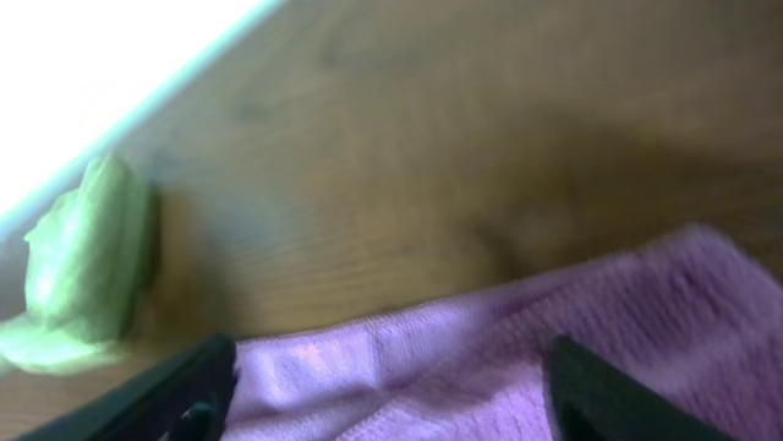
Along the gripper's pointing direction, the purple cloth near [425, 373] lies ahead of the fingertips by 5 centimeters.
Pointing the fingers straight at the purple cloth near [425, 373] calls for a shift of 2 centimeters to the right and 5 centimeters down.
